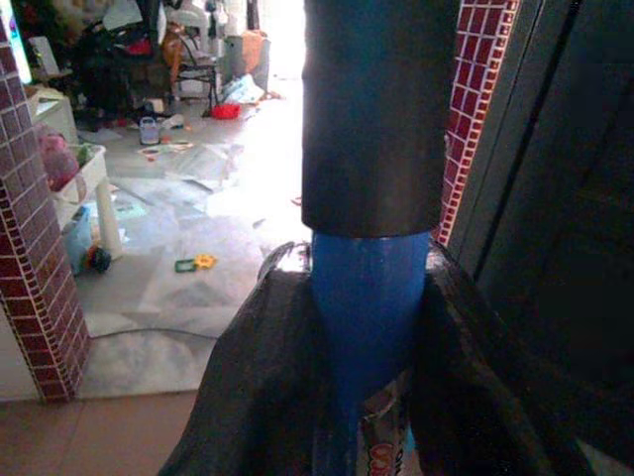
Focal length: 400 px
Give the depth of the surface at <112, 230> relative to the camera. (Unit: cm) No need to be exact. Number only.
136
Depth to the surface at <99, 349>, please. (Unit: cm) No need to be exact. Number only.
106
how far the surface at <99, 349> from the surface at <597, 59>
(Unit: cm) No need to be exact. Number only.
126
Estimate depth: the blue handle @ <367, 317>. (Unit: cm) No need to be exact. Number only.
7
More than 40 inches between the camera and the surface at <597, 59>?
No
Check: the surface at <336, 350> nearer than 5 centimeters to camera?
No
